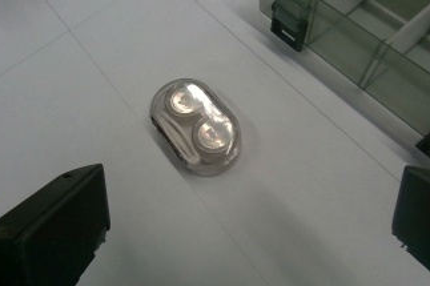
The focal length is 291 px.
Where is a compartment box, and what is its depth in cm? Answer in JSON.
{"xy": [408, 60], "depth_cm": 13.8}
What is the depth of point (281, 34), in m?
0.192
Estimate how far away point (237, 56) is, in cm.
20.4
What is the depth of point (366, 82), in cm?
17.3
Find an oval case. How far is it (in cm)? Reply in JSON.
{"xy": [198, 126], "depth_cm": 16.7}
